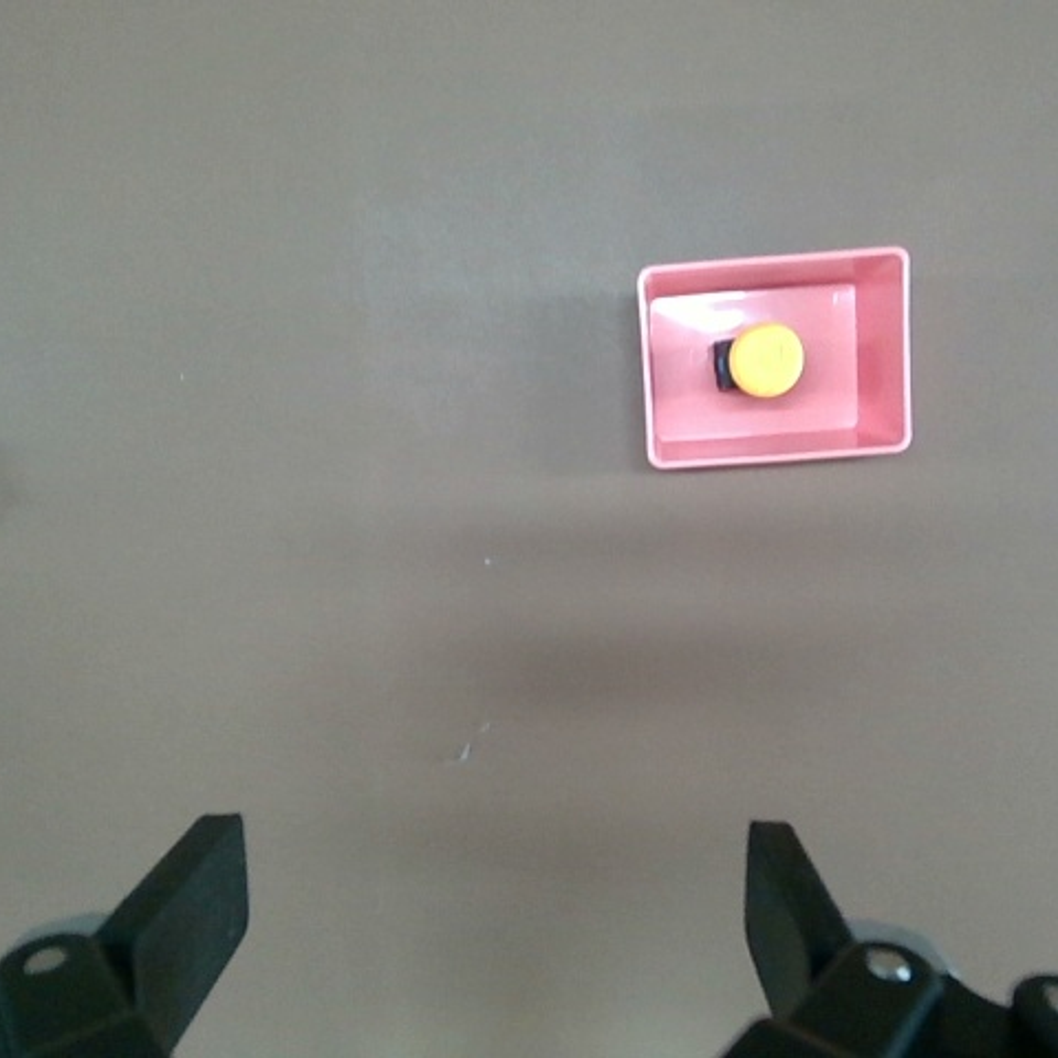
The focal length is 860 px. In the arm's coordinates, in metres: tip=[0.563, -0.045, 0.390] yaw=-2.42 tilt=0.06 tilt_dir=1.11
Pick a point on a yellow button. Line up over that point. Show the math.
Yellow button: pixel (768, 353)
Spot straight below the gripper: (573, 539)
Error right in the image: about 0.106 m
Error up in the image: about 0.112 m
Image right, in the arm's axes = (cos(yaw), sin(yaw)) = (cos(-2.42), sin(-2.42)) = (-0.751, -0.661)
Image up, in the arm's axes = (-sin(yaw), cos(yaw)) = (0.661, -0.751)
Move = error right * image right + error up * image up = 0.106 * (-0.751, -0.661) + 0.112 * (0.661, -0.751) = (-0.006, -0.154) m
Target = tip + move = (0.563, -0.045) + (-0.006, -0.154) = (0.557, -0.199) m
Length of the move = sqrt((-0.006)^2 + (-0.154)^2) = 0.154 m
Lined up before the move (within 0.02 m)? 0.154 >= 0.02, so no
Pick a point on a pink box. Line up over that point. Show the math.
Pink box: pixel (843, 298)
Spot straight below the gripper: (573, 539)
Error right in the image: about 0.166 m
Error up in the image: about 0.149 m
Image right, in the arm's axes = (cos(yaw), sin(yaw)) = (cos(-2.42), sin(-2.42)) = (-0.751, -0.661)
Image up, in the arm's axes = (-sin(yaw), cos(yaw)) = (0.661, -0.751)
Move = error right * image right + error up * image up = 0.166 * (-0.751, -0.661) + 0.149 * (0.661, -0.751) = (-0.026, -0.222) m
Target = tip + move = (0.563, -0.045) + (-0.026, -0.222) = (0.537, -0.267) m
Length of the move = sqrt((-0.026)^2 + (-0.222)^2) = 0.224 m
Lined up before the move (within 0.02 m)? 0.224 >= 0.02, so no
